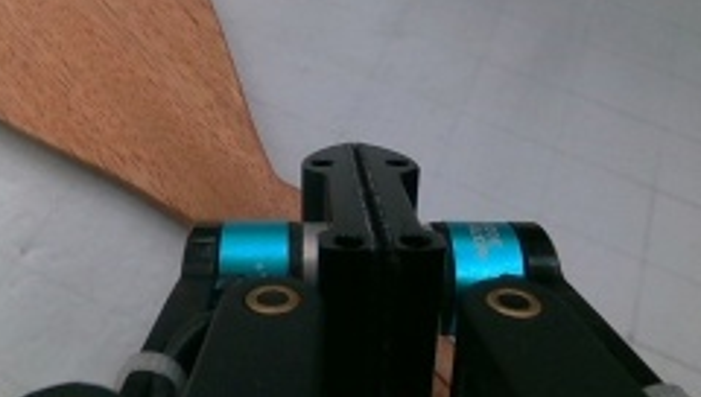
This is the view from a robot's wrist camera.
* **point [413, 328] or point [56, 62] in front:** Point [413, 328].
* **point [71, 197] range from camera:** 5.1 inches.
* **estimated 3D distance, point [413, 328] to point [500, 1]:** 5.1 inches.
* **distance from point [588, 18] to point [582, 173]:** 2.1 inches.
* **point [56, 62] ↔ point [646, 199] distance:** 5.5 inches.
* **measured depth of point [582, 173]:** 6.1 inches.
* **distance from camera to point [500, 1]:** 7.1 inches.
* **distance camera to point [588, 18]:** 7.1 inches.
